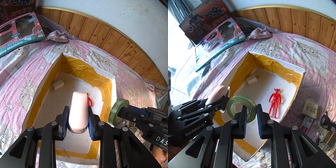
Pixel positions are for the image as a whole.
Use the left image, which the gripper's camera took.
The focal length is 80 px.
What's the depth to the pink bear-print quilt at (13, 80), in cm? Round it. 24 centimetres.
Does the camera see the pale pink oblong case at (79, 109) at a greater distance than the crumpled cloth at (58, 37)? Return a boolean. False
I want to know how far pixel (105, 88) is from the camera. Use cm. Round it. 33 centimetres.
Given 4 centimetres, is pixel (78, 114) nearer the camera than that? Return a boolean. False
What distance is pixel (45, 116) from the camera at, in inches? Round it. 9 inches.
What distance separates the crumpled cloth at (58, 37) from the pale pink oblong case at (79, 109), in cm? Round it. 49 centimetres.
